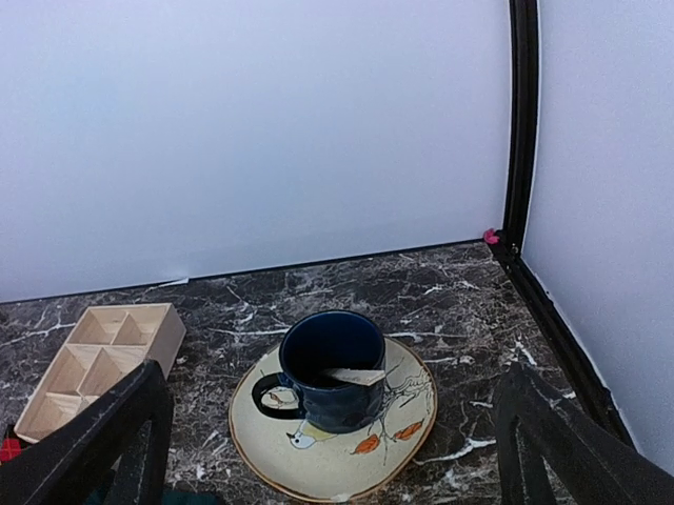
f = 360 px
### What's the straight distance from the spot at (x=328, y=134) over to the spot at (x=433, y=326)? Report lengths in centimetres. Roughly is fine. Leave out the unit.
29

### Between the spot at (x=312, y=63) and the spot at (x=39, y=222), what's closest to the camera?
spot at (x=312, y=63)

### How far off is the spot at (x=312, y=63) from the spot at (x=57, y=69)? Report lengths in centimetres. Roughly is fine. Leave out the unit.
39

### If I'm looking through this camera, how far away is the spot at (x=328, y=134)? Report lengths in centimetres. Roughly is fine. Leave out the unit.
48

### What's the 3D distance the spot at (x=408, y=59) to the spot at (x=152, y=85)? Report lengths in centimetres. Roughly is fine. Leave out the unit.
35

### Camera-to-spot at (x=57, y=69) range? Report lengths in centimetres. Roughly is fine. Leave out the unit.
39

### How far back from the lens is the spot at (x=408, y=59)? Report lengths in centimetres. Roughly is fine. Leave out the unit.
42

